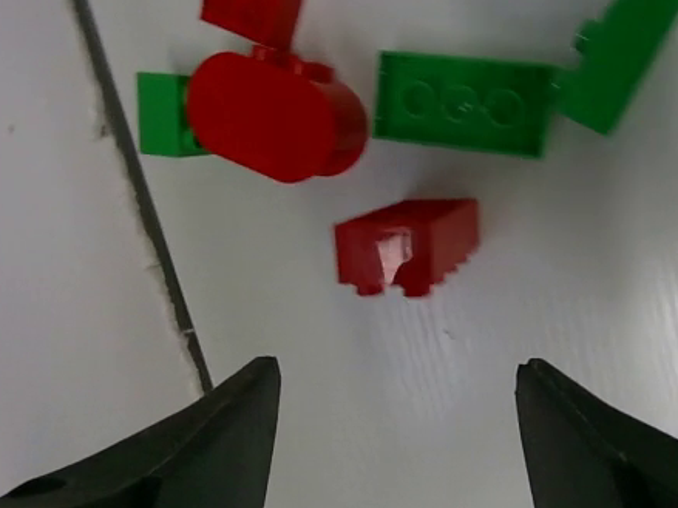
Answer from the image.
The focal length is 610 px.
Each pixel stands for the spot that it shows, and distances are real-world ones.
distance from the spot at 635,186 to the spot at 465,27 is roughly 0.084 m
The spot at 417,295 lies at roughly 0.184 m from the camera.
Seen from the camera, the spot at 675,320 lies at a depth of 0.207 m.
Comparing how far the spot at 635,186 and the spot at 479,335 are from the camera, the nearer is the spot at 635,186.
